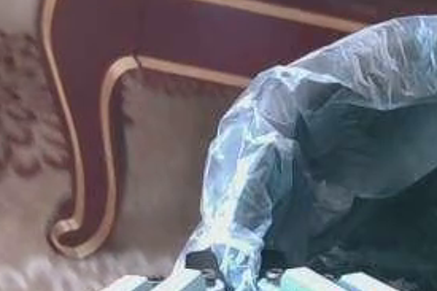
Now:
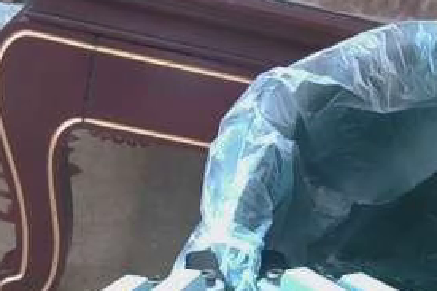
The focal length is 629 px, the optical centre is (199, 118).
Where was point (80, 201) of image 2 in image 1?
[133, 151]
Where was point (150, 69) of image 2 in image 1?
[206, 8]
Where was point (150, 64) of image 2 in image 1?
[206, 3]
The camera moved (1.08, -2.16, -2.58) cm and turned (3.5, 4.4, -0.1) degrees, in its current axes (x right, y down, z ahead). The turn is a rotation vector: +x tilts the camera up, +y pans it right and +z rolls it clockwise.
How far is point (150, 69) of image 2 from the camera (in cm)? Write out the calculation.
In image 1: (206, 8)
Lens distortion: small
Without the rotation = (206, 8) rotated by (-3.5, -4.4, 0.1) degrees = (158, 47)
Parallax in y = 47 − 69 = -22 px
Pixels from centre = 47 − 118 = -71 px
Depth = (focal length × move down − pixels from centre × move ahead) / parallax = (629 × (-2.16) − (-71) × (-2.58)) / (-22) = (-1358.64 − 183.18) / (-22) = -1541.82 / (-22) = 70.1 cm
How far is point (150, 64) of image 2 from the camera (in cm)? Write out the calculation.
In image 1: (206, 3)
Lens distortion: small
Without the rotation = (206, 3) rotated by (-3.5, -4.4, 0.1) degrees = (158, 42)
Parallax in y = 42 − 64 = -22 px
Pixels from centre = 42 − 118 = -76 px
Depth = (focal length × move down − pixels from centre × move ahead) / parallax = (629 × (-2.16) − (-76) × (-2.58)) / (-22) = (-1358.64 − 196.08) / (-22) = -1554.72 / (-22) = 70.7 cm
